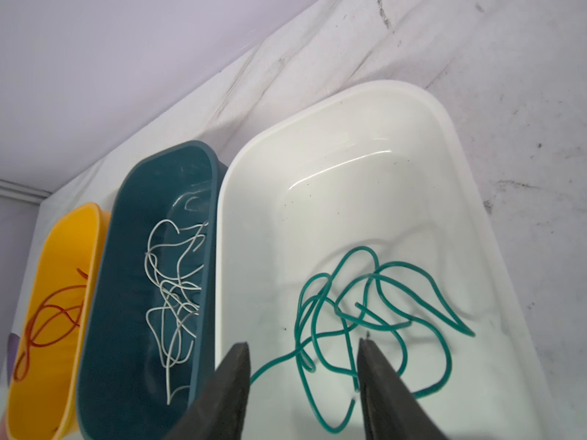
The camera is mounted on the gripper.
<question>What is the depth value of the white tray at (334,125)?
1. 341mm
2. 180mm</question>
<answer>2.</answer>
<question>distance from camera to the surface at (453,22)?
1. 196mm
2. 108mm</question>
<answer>1.</answer>
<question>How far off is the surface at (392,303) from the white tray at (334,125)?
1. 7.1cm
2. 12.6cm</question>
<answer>2.</answer>
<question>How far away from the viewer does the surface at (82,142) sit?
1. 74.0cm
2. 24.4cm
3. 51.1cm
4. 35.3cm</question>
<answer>3.</answer>
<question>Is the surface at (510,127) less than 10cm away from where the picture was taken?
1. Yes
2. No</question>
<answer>2.</answer>
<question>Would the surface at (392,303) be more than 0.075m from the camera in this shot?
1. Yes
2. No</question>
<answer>1.</answer>
